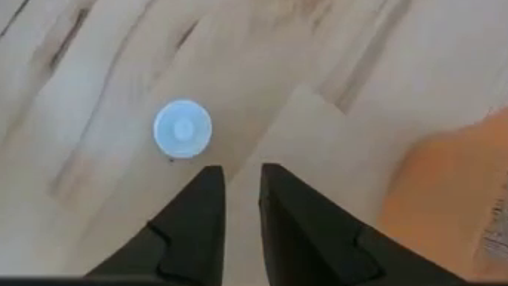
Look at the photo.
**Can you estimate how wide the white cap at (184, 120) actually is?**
0.8 inches

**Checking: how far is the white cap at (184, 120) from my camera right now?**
6.9 inches

